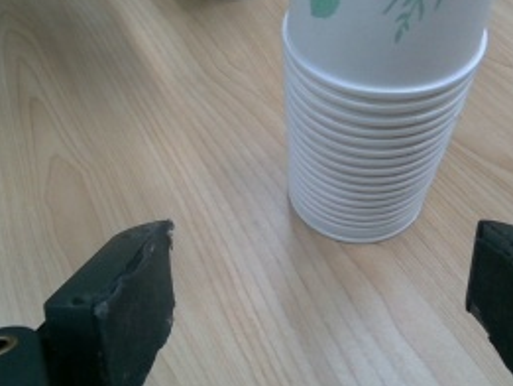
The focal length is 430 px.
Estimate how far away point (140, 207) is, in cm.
23.0
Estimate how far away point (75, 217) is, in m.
0.229
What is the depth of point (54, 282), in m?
0.208
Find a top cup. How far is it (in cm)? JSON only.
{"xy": [386, 38], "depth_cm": 12.3}
